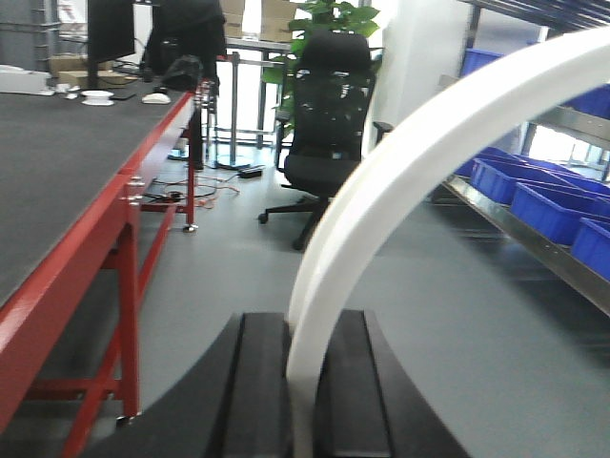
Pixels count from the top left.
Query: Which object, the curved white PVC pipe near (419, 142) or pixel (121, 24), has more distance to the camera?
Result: pixel (121, 24)
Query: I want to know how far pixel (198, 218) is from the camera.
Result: I'd say 2.66 m.
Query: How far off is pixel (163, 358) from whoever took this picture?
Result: Estimated at 1.60 m.
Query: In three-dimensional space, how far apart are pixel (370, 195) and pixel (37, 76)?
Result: roughly 1.97 m
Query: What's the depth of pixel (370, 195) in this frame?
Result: Roughly 0.08 m.
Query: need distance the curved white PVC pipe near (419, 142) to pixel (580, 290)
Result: Approximately 2.00 m.
